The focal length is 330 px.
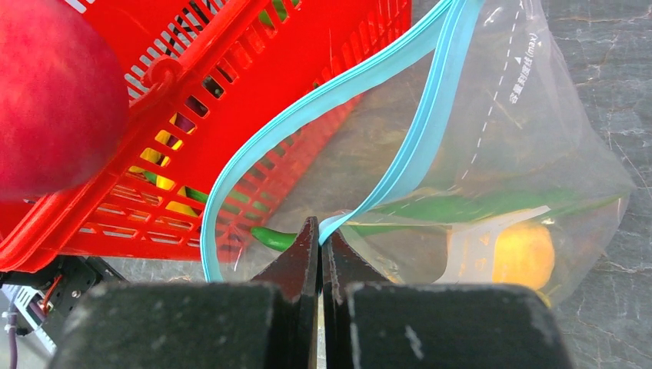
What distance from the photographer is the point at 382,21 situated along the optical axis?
0.36 metres

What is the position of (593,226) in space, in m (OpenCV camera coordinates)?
(0.246, 0.037, 0.300)

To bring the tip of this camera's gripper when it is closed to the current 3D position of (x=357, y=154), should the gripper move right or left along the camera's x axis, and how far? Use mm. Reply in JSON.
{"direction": "right", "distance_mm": 42}

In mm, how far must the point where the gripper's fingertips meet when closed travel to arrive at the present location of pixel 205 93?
134

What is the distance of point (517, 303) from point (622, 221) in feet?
1.16

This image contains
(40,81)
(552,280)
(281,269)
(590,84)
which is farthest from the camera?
(590,84)

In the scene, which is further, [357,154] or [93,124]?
[357,154]

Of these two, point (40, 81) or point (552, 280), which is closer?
point (40, 81)

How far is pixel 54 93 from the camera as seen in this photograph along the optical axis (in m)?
0.14

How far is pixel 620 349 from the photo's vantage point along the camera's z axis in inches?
10.26

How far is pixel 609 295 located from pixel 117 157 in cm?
38.4

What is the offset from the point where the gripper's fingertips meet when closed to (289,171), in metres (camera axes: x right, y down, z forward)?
(-0.040, -0.033, 0.247)

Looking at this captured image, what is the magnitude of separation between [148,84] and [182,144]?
0.06 m

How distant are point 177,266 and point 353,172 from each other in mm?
260

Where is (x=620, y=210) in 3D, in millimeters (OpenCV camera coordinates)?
(265, 22, 294)

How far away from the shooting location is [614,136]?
0.32m

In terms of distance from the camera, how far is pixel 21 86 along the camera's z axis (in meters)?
0.13

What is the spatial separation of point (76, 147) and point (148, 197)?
120mm

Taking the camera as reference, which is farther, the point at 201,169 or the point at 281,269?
the point at 201,169

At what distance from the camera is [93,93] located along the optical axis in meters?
0.14

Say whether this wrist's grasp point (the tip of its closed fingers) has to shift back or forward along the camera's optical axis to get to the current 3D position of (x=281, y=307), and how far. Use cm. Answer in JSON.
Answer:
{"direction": "back", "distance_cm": 11.0}

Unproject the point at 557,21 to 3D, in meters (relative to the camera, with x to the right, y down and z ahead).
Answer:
(0.269, -0.190, 0.380)

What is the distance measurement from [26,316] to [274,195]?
0.44 metres

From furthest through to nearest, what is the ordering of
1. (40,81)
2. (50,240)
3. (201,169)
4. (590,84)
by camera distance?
(590,84) → (201,169) → (50,240) → (40,81)

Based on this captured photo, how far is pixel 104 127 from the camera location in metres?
0.15

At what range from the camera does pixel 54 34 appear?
136 millimetres

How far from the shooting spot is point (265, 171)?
0.37 metres
